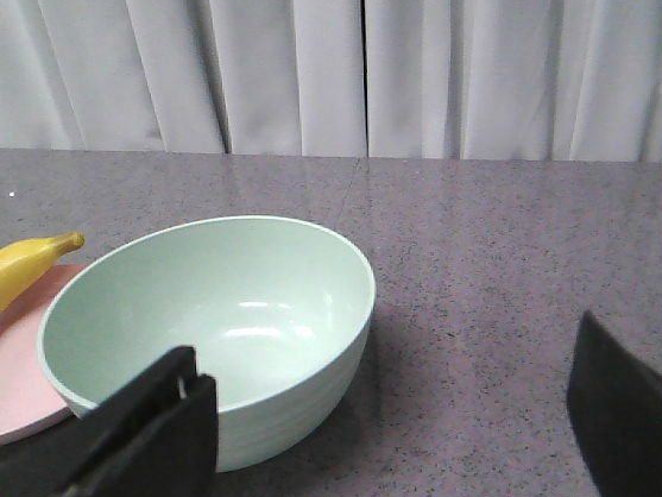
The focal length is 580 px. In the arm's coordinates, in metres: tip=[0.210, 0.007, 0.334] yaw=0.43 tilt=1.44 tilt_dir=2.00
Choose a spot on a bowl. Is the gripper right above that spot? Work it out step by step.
Bowl: pixel (270, 295)
Spot straight below the gripper: below the picture
Offset right in the picture ≈ -0.096 m
Offset up in the picture ≈ 0.287 m
Picture right, in the arm's axes = (cos(yaw), sin(yaw)) = (cos(0.43), sin(0.43)) = (0.909, 0.417)
Picture up, in the arm's axes = (-sin(yaw), cos(yaw)) = (-0.417, 0.909)
Move = offset right × picture right + offset up × picture up = -0.096 × (0.909, 0.417) + 0.287 × (-0.417, 0.909) = (-0.207, 0.221) m
New position = tip + move = (0.210, 0.007) + (-0.207, 0.221) = (0.003, 0.228) m
Distance to move = √((-0.207)² + 0.221²) = 0.303 m
Lined up (within 0.02 m)? 0.303 ≥ 0.02, so no
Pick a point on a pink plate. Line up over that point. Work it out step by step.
Pink plate: pixel (32, 406)
Spot straight below the gripper: below the picture
Offset right in the picture ≈ -0.254 m
Offset up in the picture ≈ 0.213 m
Picture right, in the arm's axes = (cos(yaw), sin(yaw)) = (cos(0.43), sin(0.43)) = (0.909, 0.417)
Picture up, in the arm's axes = (-sin(yaw), cos(yaw)) = (-0.417, 0.909)
Move = offset right × picture right + offset up × picture up = -0.254 × (0.909, 0.417) + 0.213 × (-0.417, 0.909) = (-0.320, 0.088) m
New position = tip + move = (0.210, 0.007) + (-0.320, 0.088) = (-0.110, 0.095) m
Distance to move = √((-0.320)² + 0.088²) = 0.332 m
Already lined up (within 0.02 m)? 0.332 ≥ 0.02, so no
